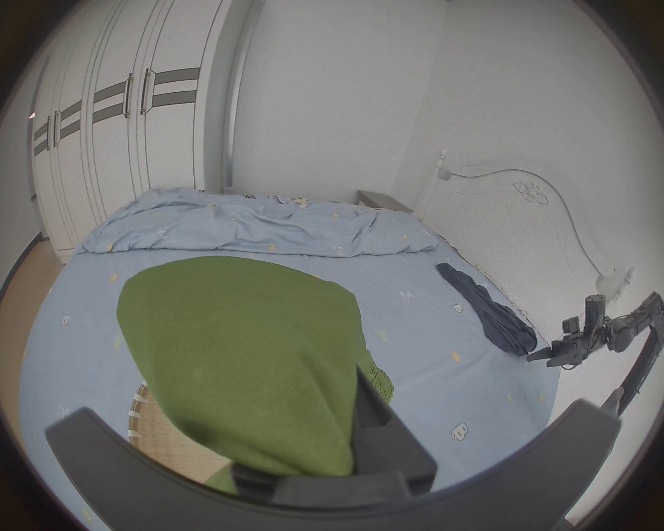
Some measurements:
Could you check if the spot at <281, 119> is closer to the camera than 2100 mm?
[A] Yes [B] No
[A] Yes
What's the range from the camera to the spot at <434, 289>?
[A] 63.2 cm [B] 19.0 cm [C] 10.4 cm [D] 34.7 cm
[A] 63.2 cm
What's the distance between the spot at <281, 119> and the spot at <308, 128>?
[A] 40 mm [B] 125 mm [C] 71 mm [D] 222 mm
[D] 222 mm
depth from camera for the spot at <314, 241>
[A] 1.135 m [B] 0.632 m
[B] 0.632 m
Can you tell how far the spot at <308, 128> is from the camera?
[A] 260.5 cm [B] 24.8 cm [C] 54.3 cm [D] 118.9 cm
[D] 118.9 cm
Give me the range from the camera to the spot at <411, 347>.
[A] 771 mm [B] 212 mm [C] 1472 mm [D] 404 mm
[D] 404 mm
